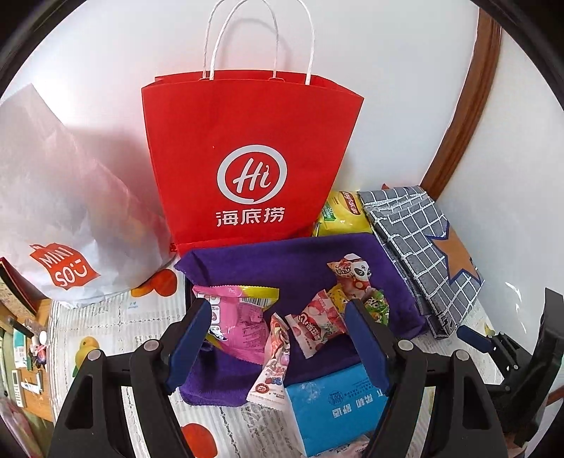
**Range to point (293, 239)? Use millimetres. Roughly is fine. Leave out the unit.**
349

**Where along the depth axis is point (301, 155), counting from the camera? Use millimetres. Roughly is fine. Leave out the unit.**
238

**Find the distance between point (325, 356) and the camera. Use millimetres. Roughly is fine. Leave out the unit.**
257

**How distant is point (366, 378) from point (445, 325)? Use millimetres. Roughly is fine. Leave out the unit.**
200

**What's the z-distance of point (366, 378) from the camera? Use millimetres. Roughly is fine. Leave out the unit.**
192

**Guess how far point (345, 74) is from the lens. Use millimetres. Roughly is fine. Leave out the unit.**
261

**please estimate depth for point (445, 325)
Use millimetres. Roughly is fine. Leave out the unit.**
266

